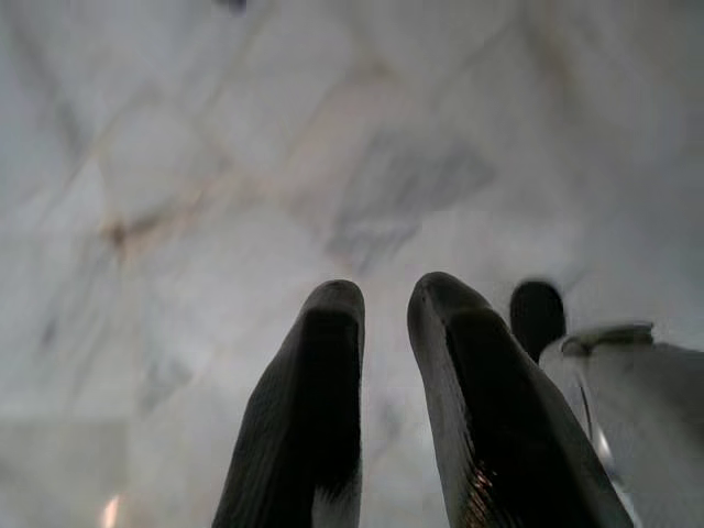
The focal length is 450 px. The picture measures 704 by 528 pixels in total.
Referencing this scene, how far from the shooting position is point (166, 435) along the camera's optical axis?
0.79 m

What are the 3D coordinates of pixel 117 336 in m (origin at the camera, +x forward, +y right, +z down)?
(0.801, -0.431, 0.132)

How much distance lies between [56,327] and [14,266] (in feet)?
0.47

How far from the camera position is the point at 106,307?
80.4cm

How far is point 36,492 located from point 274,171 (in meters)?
0.77

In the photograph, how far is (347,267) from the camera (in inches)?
27.31

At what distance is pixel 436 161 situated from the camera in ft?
2.17

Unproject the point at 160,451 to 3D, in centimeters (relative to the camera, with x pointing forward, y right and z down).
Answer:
(79.7, -35.3, 33.9)

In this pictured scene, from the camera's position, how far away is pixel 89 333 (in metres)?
0.81

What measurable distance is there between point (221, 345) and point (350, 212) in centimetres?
31.2

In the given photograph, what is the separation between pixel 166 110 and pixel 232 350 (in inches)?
17.19

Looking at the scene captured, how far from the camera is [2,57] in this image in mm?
839

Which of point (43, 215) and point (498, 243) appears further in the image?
point (43, 215)

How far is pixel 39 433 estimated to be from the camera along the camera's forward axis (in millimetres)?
847

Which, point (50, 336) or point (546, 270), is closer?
point (546, 270)

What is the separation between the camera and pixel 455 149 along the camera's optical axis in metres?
0.65

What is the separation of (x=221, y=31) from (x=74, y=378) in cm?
68.6

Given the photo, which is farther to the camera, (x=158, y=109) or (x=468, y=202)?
(x=158, y=109)

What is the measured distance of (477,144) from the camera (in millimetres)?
649

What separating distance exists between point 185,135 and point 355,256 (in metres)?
0.37

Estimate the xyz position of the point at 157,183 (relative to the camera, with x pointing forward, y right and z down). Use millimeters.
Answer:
(782, -349, -140)
